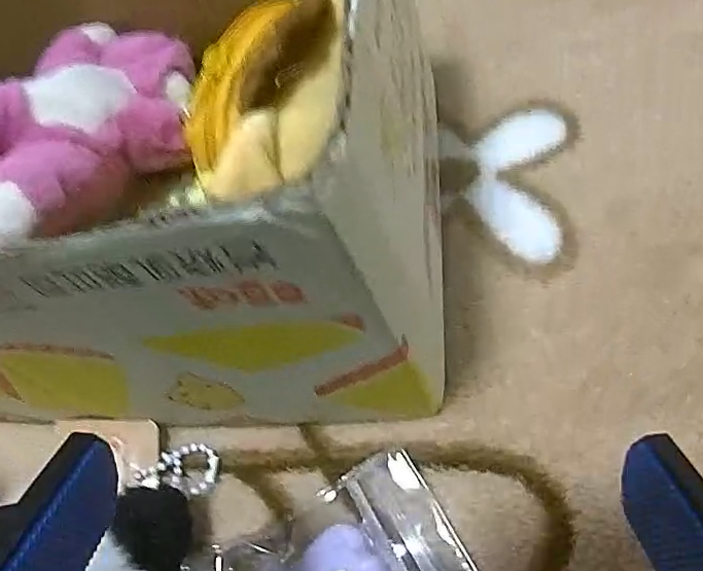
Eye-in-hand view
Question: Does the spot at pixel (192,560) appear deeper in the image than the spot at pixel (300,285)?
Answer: Yes.

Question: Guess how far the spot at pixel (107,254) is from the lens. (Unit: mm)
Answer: 110 millimeters.

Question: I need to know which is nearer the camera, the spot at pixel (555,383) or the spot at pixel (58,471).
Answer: The spot at pixel (58,471).

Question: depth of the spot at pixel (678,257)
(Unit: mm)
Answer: 183 millimeters.

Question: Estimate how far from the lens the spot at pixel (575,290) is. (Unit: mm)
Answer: 190 millimeters.

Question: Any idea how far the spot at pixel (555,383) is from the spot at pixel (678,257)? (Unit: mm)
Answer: 58 millimeters.

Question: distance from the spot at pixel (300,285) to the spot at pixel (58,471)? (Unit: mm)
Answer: 55 millimeters.

